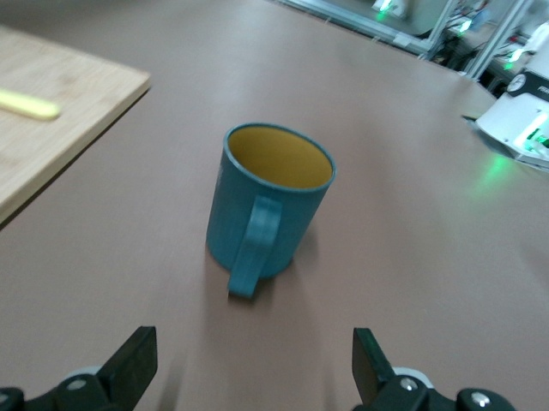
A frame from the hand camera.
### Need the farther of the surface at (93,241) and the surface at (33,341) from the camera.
surface at (93,241)

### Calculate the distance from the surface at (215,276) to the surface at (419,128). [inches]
22.3

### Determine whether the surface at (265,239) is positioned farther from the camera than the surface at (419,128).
nope

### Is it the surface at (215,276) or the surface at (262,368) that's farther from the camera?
surface at (215,276)

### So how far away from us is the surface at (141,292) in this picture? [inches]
8.9

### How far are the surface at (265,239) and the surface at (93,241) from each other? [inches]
5.3

